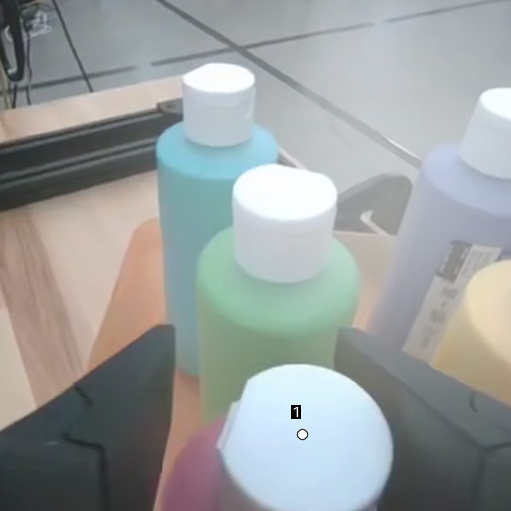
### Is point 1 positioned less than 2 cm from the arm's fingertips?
no

